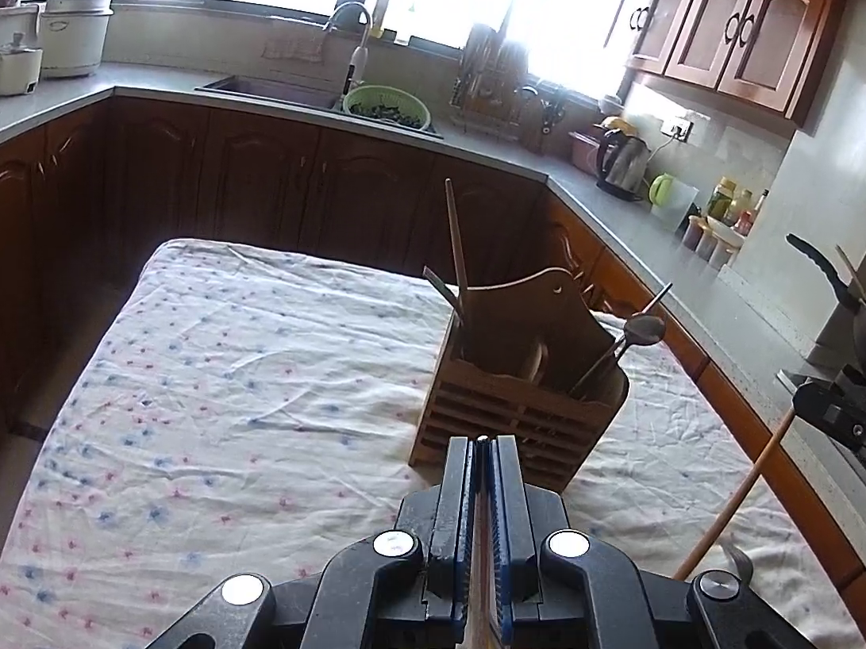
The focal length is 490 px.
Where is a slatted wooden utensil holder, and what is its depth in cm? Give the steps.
Position in the image: (475, 397)
Opposite edges: (439, 353), (622, 405)
Size in the image = sqrt((622 - 439)**2 + (405 - 353)**2) = 190 px
Actual size ~ 14.9 cm
Depth = focal length * actual size / size in the image = 490 * 14.9 / 190 = 38.4 cm
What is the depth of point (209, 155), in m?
1.254
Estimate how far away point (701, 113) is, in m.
1.619
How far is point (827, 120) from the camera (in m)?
0.866
